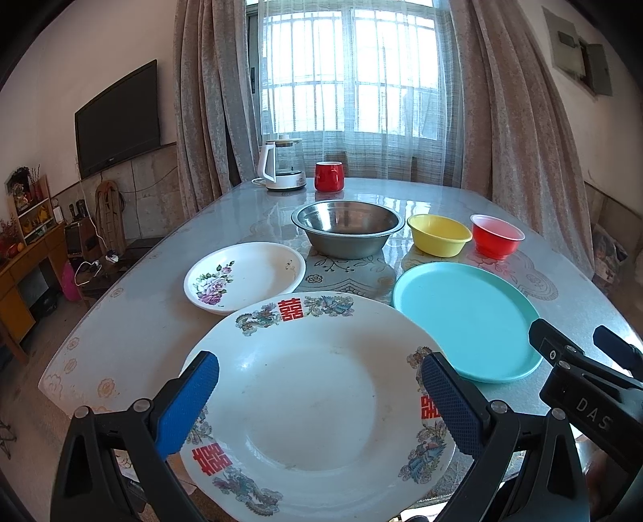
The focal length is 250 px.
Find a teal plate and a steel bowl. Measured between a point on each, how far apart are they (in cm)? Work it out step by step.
Teal plate: pixel (462, 317), depth ≈ 24.5 cm
Steel bowl: pixel (348, 227), depth ≈ 43.8 cm
Gap in the image plane ≈ 17.7 cm
Depth gap = 43.8 − 24.5 = 19.3 cm
Distance = √(gap in the image plane² + depth gap²) = √(17.7² + 19.3²) = 26.2 cm
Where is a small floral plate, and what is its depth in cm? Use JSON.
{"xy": [245, 277], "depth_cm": 31.6}
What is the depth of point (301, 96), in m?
1.02
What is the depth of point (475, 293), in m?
0.28
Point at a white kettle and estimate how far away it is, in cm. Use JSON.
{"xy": [281, 169], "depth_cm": 72.4}
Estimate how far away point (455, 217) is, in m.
0.55
